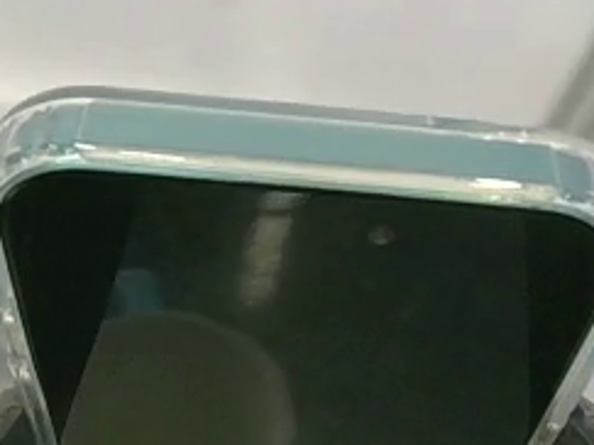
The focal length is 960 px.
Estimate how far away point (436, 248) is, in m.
0.104
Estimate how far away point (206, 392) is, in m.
0.127
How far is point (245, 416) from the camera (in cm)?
13.1
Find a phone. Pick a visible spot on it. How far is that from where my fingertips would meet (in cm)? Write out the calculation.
Where the fingertips would meet: at (303, 417), depth ≈ 14.9 cm
Phone: at (306, 331), depth ≈ 11.6 cm
Forward = object depth − fingertip depth = 11.6 − 14.9 = -3.3 cm
Right of the fingertips ≈ 0.1 cm
Down from the fingertips ≈ -1.5 cm
Distance = √(forward² + right² + down²) = √((-3.3)² + 0.1² + (-1.5)²) = 3.6 cm
